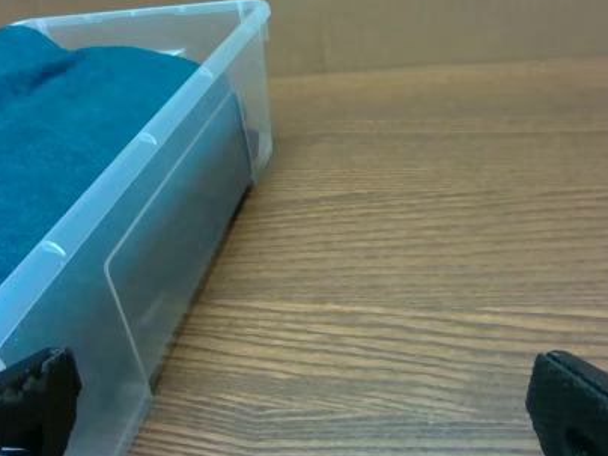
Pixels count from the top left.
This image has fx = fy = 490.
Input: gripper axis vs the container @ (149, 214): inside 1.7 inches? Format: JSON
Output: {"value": false}
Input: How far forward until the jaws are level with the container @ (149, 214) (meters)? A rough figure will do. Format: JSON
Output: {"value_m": 0.16}
